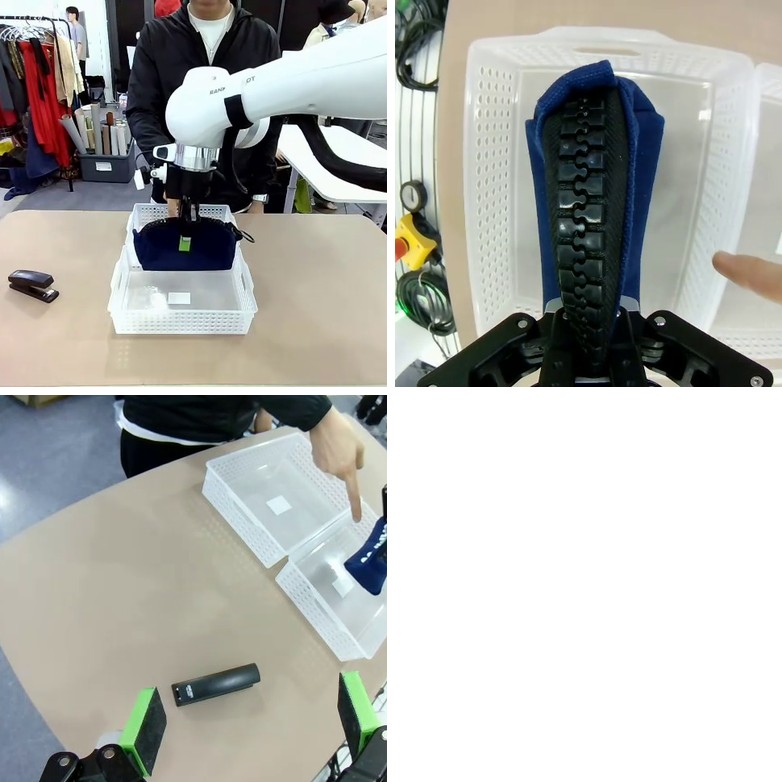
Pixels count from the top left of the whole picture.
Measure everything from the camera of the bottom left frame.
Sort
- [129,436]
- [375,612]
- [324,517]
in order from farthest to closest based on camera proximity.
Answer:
[129,436] > [324,517] > [375,612]

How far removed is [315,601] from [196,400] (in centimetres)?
48.6

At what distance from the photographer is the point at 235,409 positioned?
26.27 inches

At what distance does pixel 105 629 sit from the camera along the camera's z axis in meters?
0.449

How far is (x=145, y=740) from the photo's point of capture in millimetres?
113

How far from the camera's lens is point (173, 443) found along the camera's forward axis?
747 millimetres

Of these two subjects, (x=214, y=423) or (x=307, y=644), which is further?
(x=214, y=423)

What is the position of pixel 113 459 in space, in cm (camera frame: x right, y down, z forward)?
(-47.9, -75.4, 174.9)

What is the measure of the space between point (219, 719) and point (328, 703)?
0.193 meters

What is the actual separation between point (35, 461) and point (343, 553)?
1723 millimetres

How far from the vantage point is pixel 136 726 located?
111 millimetres

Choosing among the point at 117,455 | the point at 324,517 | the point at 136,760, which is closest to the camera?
the point at 136,760

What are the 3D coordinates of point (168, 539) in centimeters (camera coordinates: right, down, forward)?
(-4.3, -8.1, 53.4)

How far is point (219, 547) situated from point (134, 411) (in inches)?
16.04

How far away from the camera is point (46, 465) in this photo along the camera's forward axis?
1624mm

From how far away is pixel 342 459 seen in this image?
422mm

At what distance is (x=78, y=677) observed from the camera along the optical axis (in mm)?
412

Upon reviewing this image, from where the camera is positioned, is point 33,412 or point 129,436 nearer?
point 129,436

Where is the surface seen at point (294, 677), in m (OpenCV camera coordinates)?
(0.161, 0.144, 0.488)

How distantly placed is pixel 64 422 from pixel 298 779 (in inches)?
85.92

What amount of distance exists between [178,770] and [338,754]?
389mm

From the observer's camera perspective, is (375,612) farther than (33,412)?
No

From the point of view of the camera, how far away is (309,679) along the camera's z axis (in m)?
0.492
